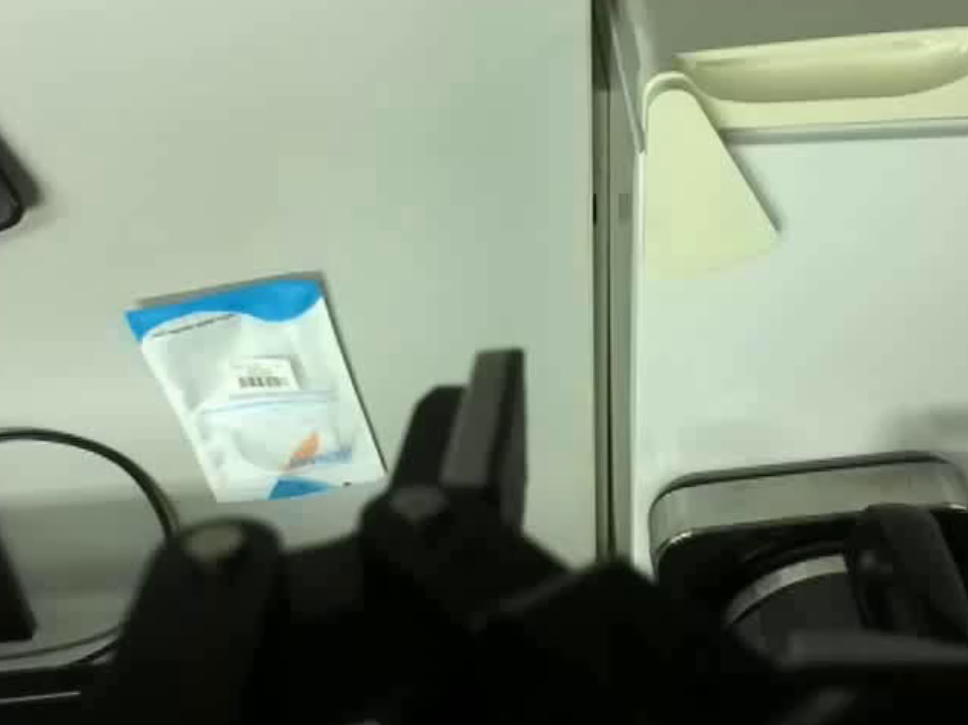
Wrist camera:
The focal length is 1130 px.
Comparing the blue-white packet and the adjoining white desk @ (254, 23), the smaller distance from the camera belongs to the adjoining white desk.
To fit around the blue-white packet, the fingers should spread 14.1 centimetres.
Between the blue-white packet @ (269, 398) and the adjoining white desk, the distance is 30.4 centimetres.
